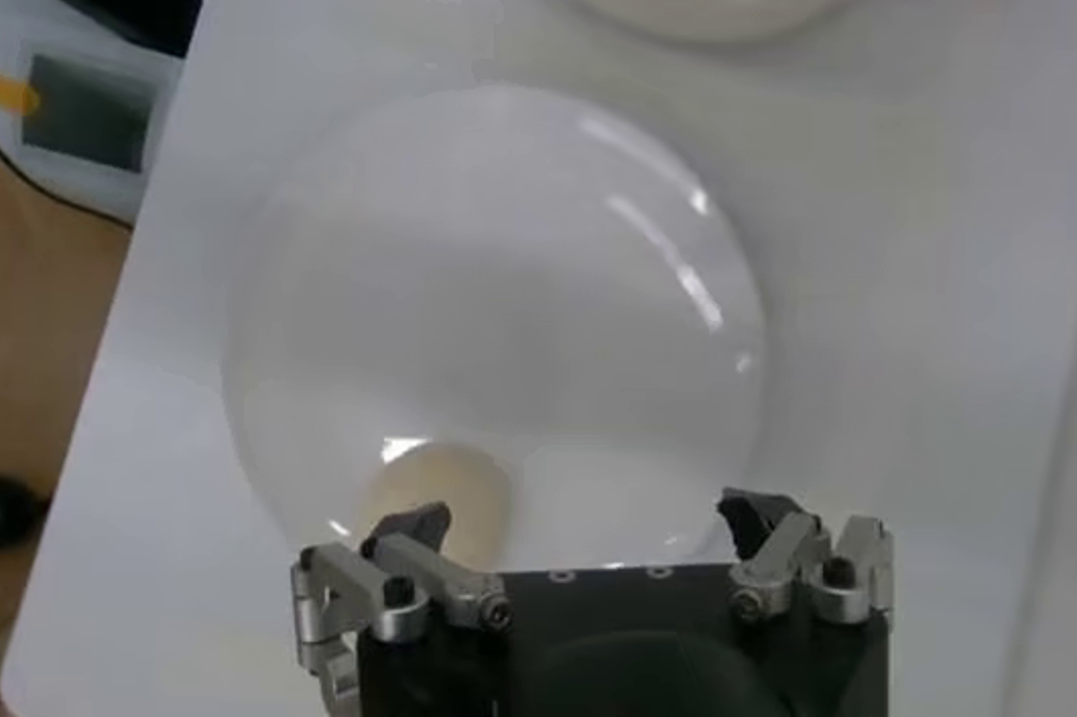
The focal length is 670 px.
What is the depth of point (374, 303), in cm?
39.7
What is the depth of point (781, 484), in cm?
41.7
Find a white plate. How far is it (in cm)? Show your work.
Position in the image: (494, 297)
Endpoints: (232, 297), (761, 354)
Size in pixels = √((761 - 232)² + (354 - 297)²) = 532 px
True size ≈ 31.7 cm
Distance from the camera = focal length · true size / size in pixels = 670 · 31.7 / 532 = 39.9 cm
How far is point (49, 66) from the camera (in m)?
0.86
